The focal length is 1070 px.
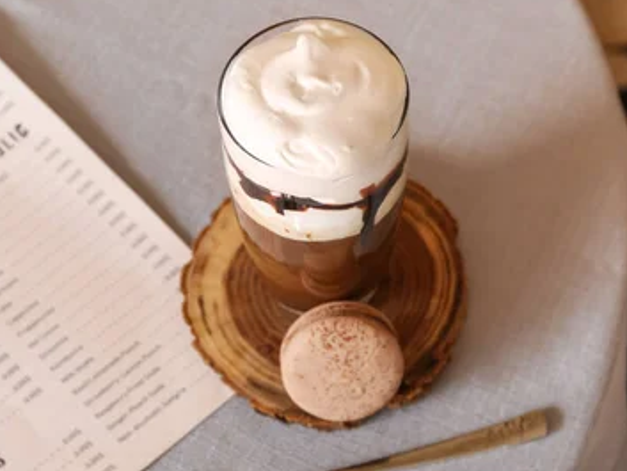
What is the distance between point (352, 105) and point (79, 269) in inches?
9.6

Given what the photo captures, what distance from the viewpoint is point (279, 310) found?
629 millimetres

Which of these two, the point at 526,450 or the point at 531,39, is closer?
the point at 526,450

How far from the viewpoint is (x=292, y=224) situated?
530 mm

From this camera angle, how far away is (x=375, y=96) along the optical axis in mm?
485

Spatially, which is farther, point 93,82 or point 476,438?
point 93,82

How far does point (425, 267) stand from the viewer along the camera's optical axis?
638 millimetres

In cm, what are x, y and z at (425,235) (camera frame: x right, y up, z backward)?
(7, 0, -64)

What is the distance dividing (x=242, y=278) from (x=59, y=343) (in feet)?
0.37

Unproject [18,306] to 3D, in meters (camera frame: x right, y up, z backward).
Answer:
(-0.18, -0.04, -0.64)

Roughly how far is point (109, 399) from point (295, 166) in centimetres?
21

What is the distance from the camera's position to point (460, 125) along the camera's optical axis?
68 cm

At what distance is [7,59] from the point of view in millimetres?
712

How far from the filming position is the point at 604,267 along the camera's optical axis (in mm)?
640

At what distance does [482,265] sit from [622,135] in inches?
5.1

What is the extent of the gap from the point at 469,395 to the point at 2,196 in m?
0.31

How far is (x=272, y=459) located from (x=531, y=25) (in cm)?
33

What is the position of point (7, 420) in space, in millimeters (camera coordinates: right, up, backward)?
(-173, -104, -606)

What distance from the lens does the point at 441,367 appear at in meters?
0.60

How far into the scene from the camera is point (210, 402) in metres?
0.61
